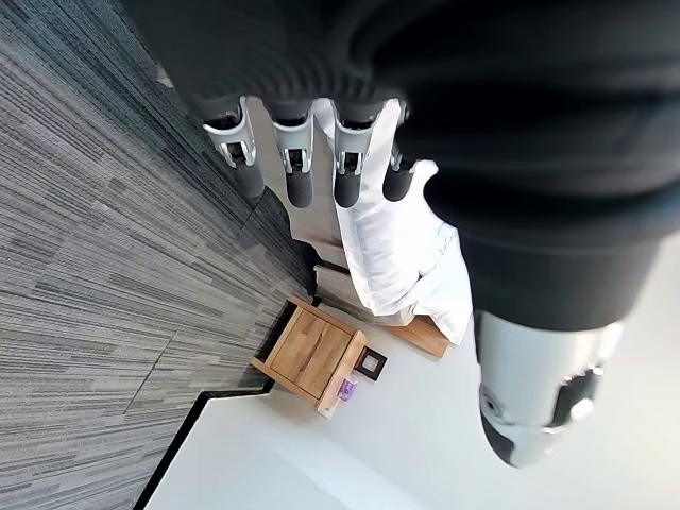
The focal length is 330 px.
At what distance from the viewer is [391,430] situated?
1.398 meters

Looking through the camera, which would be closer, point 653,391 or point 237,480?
point 237,480

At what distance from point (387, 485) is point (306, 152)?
144.6cm

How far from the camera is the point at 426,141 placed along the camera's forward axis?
0.229ft

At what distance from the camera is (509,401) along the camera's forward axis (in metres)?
0.128

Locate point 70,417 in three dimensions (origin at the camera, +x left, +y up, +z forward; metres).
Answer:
(0.679, -0.352, 0.818)

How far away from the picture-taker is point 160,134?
0.720 meters

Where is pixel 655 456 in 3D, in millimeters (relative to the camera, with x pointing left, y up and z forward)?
(-1127, -668, 1206)

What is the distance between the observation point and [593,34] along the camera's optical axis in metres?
0.046

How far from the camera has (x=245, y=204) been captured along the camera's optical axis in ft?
3.317

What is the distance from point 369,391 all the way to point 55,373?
107.9 cm

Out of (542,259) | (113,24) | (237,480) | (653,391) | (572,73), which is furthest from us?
(653,391)

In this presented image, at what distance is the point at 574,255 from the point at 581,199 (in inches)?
0.53

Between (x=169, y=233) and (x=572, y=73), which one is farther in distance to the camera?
(x=169, y=233)

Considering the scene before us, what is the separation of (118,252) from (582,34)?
35.00 inches

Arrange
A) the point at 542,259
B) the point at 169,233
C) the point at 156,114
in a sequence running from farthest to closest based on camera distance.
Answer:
the point at 169,233 > the point at 156,114 > the point at 542,259

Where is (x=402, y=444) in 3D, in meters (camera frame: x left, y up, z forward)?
(-0.226, -0.703, 1.375)

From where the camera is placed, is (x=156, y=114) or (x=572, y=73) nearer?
(x=572, y=73)

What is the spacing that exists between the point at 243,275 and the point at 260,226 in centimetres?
17.8

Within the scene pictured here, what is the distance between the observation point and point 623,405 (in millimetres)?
1270

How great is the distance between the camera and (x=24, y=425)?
2.392ft

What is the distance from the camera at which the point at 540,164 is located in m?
0.060

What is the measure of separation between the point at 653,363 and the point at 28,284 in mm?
1938
